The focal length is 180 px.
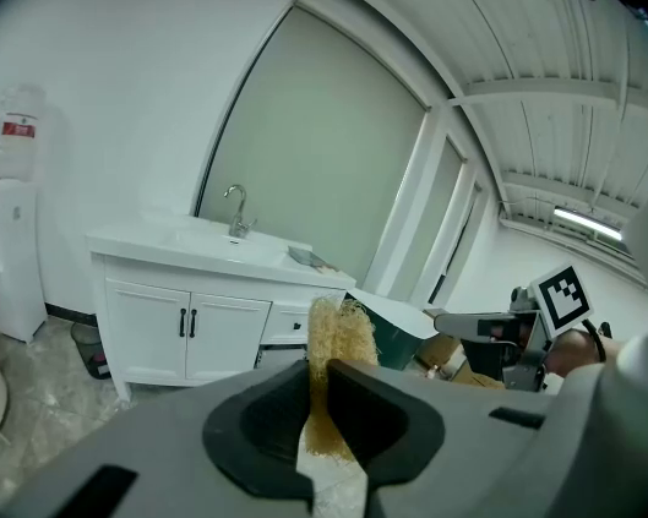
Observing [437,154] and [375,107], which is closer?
[375,107]

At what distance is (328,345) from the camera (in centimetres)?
11.1

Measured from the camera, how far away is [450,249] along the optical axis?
7.371ft

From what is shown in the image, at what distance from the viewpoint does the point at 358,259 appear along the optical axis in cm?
176.7

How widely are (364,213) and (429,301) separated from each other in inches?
84.95

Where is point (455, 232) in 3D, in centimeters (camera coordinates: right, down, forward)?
(176.4, -37.9, 222.6)

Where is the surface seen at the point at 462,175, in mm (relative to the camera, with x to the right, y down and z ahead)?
(1966, -1200, 2208)

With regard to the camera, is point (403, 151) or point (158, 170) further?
point (403, 151)

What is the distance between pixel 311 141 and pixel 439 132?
4.751ft

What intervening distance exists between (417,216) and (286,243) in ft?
4.403

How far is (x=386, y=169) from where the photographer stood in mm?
1620

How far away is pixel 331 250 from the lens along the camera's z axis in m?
1.565

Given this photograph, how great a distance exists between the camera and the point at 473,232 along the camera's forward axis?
2678mm

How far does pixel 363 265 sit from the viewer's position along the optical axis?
183.3 cm

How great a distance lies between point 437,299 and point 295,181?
300.2 centimetres

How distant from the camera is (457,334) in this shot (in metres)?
0.195

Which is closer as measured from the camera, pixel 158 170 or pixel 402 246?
pixel 158 170

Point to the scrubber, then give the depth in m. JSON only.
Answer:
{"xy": [337, 342], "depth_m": 0.114}
